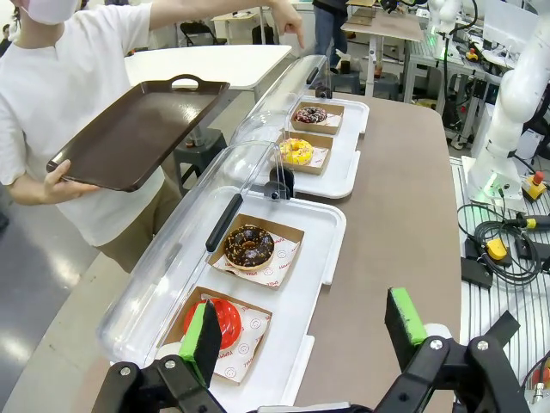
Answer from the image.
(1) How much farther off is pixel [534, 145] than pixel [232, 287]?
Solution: by 1.15 metres
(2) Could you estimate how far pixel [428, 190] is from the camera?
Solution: Estimated at 0.69 metres.
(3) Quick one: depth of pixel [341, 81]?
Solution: Around 2.36 metres.
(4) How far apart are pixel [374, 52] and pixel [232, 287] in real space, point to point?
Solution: 2.09 metres
